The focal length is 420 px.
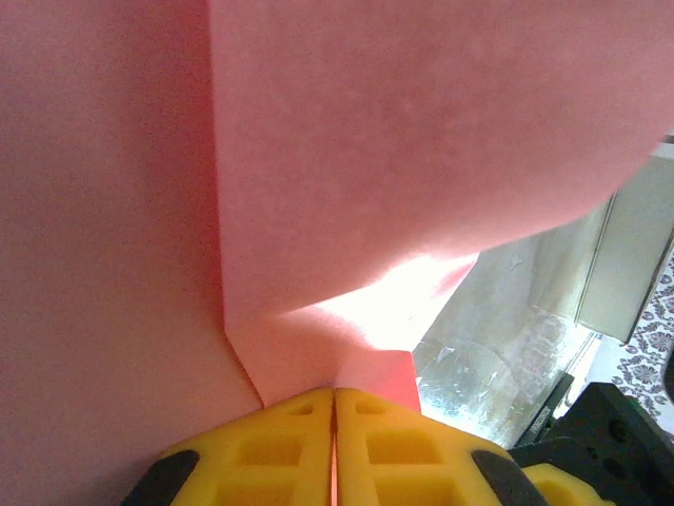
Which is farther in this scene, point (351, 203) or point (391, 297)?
point (391, 297)

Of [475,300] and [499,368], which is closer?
[475,300]

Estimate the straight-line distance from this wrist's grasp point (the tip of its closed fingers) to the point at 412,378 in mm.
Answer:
30

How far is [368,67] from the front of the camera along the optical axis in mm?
62

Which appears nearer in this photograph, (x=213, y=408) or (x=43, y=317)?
(x=43, y=317)

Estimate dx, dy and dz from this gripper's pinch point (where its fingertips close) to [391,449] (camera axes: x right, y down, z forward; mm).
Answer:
(10, 0, -22)

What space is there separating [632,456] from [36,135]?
0.163 m

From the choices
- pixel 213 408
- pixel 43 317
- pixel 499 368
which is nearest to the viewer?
pixel 43 317

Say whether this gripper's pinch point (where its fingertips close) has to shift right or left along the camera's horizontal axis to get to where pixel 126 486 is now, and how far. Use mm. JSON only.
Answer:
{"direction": "left", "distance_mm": 31}

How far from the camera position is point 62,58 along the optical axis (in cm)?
3.8

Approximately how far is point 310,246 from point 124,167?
0.108 feet

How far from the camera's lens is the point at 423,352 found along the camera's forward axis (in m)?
0.129

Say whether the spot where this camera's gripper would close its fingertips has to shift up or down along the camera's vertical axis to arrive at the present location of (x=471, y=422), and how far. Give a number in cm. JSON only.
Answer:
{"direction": "down", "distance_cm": 5.0}

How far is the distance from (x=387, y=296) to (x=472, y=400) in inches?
5.15

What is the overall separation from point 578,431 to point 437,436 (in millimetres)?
105

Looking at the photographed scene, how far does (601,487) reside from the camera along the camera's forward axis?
0.371 feet

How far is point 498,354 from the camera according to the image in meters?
0.201

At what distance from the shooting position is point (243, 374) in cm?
7.3

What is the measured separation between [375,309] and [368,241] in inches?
0.76

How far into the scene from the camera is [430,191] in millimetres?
81

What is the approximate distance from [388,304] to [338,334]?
0.014m

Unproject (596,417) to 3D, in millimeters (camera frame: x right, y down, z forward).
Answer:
(89, 54, 136)

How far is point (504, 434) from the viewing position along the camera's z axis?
300 mm

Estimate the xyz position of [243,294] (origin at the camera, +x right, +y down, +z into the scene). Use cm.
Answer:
(-1.4, 0.6, 6.6)

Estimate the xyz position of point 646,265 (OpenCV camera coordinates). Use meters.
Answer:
(0.221, 0.006, 0.287)

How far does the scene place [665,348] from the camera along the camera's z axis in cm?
57.9

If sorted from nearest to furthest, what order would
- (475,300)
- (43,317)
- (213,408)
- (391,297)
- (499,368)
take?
1. (43,317)
2. (213,408)
3. (391,297)
4. (475,300)
5. (499,368)
